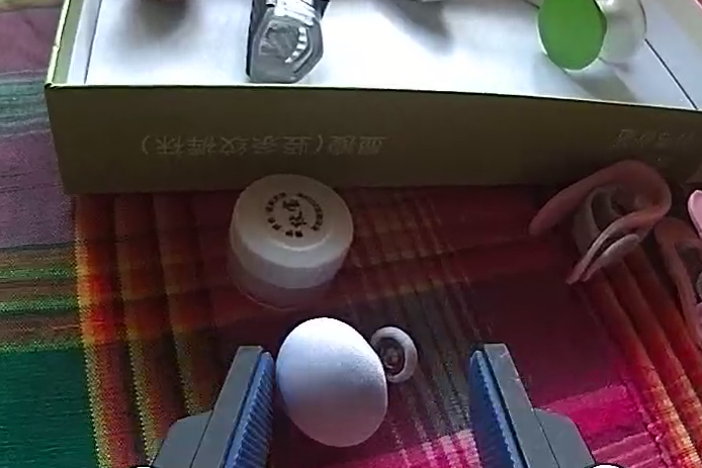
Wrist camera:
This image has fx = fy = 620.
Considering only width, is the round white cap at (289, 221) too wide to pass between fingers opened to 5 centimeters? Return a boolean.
False
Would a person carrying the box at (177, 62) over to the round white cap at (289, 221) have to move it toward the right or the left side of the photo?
Right.
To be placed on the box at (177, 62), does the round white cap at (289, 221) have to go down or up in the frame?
Up.
